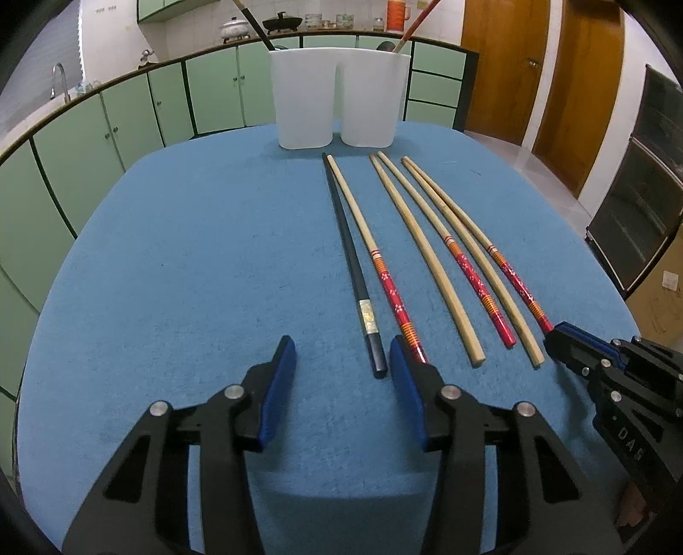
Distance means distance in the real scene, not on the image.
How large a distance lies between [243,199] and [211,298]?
0.102 meters

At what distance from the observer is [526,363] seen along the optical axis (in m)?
0.115

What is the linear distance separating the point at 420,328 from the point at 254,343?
0.085 meters

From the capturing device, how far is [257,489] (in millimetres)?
78

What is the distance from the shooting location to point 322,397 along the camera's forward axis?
107 millimetres

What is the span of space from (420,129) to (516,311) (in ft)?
1.072

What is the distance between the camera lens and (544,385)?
0.347 feet

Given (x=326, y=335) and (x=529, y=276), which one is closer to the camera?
(x=326, y=335)

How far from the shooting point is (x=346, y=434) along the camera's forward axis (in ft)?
0.318

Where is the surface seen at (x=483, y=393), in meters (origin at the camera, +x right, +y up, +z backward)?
(0.068, -0.055, -0.107)

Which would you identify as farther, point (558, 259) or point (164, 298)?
point (558, 259)

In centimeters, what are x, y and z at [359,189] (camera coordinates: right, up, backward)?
(1.3, 7.7, -21.4)

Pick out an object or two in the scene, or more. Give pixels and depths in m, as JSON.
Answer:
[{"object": "blue table", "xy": [192, 256], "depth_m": 0.160}]

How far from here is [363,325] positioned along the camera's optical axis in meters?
0.129

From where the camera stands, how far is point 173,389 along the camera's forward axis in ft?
0.337

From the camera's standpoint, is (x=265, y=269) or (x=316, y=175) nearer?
(x=265, y=269)

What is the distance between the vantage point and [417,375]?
84 millimetres

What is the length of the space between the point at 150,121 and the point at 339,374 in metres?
1.889
